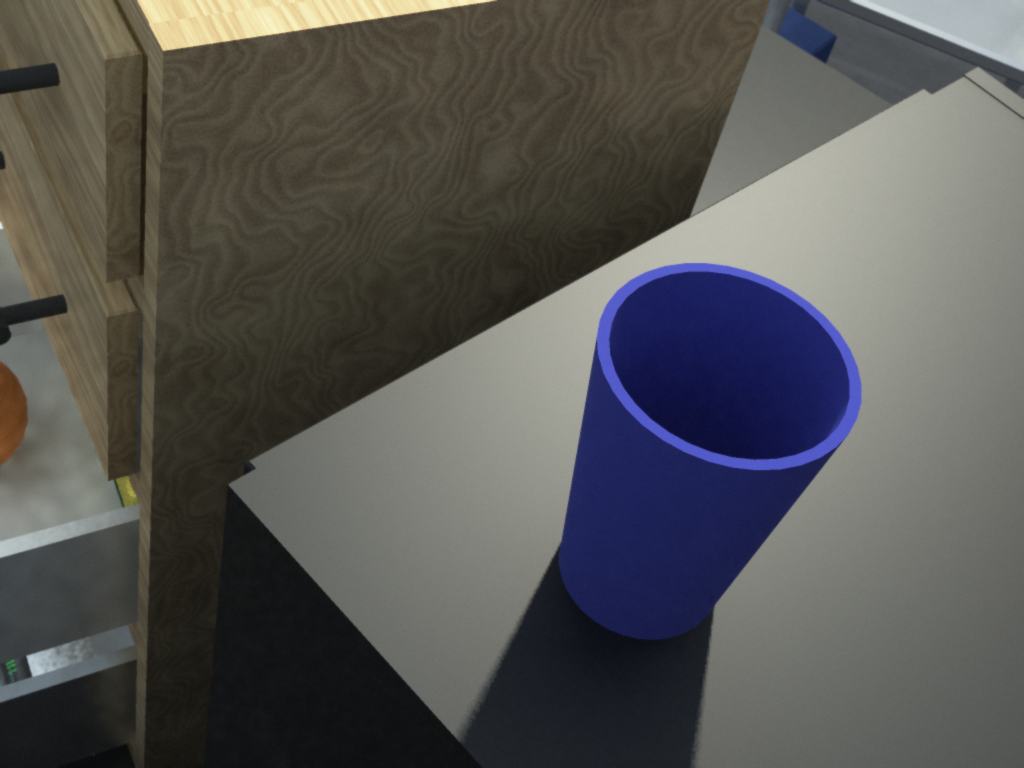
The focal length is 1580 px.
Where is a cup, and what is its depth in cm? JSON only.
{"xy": [715, 395], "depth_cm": 42.7}
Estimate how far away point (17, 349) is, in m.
0.844
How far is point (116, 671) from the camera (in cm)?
78.1
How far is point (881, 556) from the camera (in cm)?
46.8
